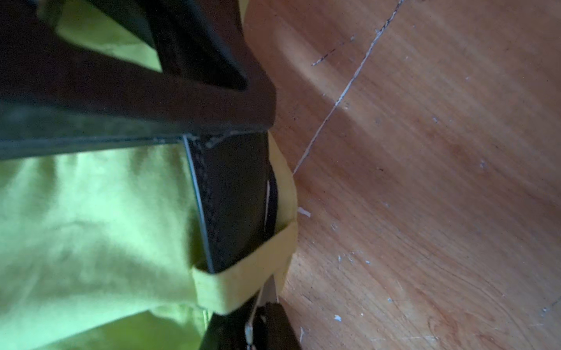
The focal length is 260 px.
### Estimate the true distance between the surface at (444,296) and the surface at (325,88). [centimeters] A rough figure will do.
14 centimeters.

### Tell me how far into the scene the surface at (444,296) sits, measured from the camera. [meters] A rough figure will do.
0.18 meters.

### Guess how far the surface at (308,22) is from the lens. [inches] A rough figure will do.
7 inches.

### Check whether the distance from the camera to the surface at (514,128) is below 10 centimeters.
Nope.

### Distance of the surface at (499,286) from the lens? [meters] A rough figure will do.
0.18 meters.

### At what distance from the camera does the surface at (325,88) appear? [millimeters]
175 millimeters.

